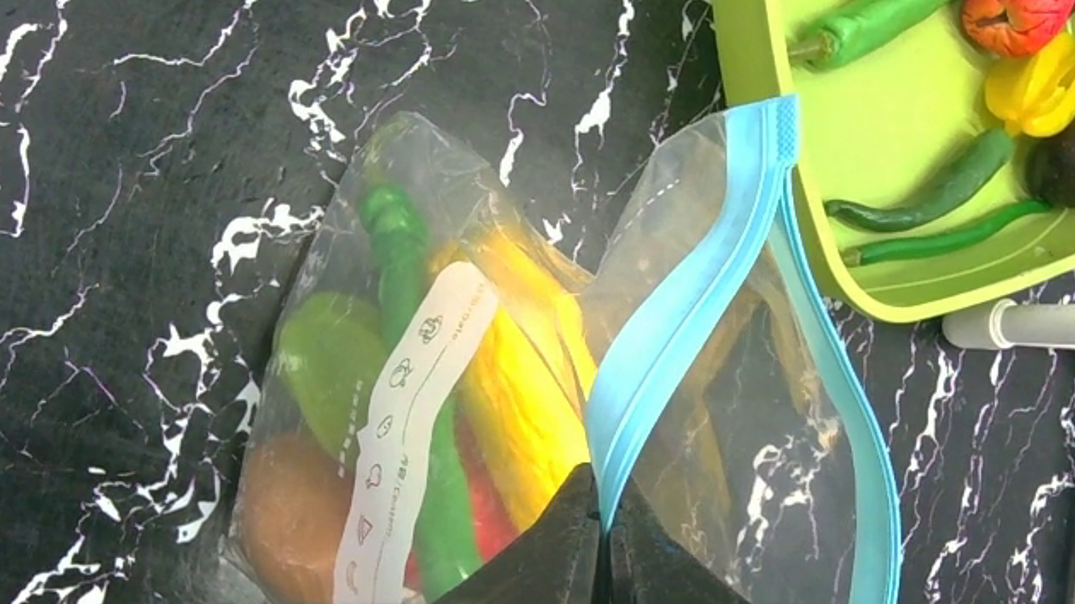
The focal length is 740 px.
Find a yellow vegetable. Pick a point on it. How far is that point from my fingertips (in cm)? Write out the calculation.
Where the fingertips would meet: at (602, 486), depth ≈ 14.9 cm
Yellow vegetable: at (1036, 84), depth ≈ 49.3 cm
Ahead = object depth − fingertip depth = 49.3 − 14.9 = 34.4 cm
Right of the fingertips ≈ 28.8 cm
Down from the fingertips ≈ -23.0 cm
Distance = √(ahead² + right² + down²) = √(34.4² + 28.8² + (-23.0)²) = 50.4 cm
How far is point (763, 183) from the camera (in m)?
0.14
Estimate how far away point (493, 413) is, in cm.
22.2
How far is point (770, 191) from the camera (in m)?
0.14
